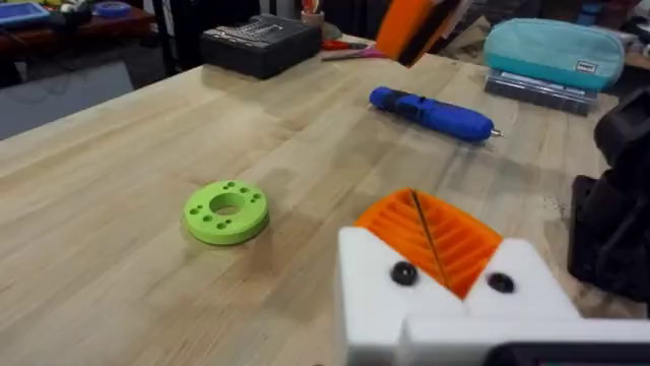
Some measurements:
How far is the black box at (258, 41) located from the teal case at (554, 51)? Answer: 564 mm
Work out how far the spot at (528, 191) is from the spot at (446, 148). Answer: 130 mm
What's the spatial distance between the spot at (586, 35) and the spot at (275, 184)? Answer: 646 mm
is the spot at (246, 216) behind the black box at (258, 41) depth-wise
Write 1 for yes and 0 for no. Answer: 0
